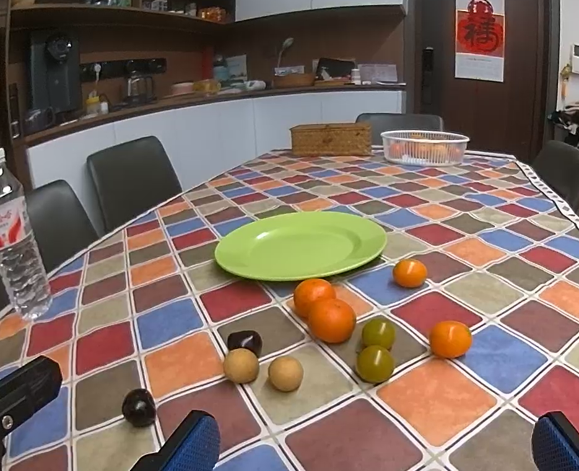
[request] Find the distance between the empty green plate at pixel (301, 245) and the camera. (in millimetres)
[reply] I'd say 512 millimetres.
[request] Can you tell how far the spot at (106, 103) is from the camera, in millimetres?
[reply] Looks like 1627 millimetres.
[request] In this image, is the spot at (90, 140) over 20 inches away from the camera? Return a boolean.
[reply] True
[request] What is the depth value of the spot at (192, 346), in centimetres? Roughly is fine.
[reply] 34 centimetres from the camera.
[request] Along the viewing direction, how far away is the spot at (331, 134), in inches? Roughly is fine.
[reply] It's roughly 47 inches from the lens.
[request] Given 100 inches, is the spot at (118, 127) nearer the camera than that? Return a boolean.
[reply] True
